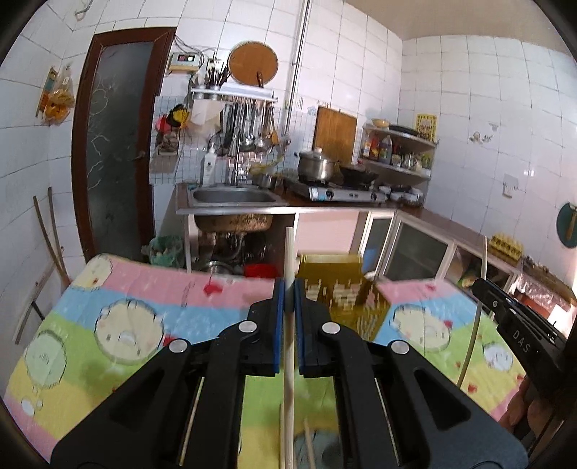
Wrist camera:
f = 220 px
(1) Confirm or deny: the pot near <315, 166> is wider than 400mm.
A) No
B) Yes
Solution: A
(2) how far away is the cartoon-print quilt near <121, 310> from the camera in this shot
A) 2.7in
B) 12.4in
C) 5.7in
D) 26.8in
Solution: B
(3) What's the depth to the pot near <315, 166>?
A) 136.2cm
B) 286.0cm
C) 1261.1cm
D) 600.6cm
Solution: A
